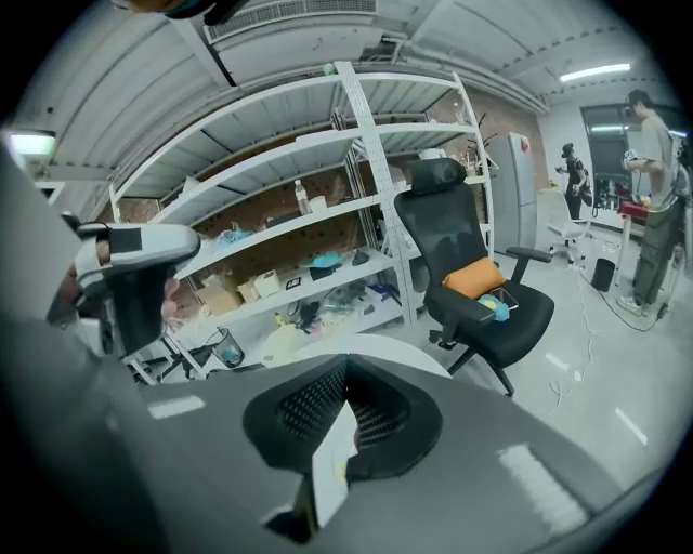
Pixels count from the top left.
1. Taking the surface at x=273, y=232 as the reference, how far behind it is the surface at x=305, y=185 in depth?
Around 1.6ft, I think.
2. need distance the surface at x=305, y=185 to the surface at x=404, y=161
Straight line: 3.3ft.
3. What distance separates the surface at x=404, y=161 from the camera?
The depth is 4.5ft.
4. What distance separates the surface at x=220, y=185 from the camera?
2.6ft or so.
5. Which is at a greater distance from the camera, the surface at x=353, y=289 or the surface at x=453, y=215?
Farther: the surface at x=353, y=289
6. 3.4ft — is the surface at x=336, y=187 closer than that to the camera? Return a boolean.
False
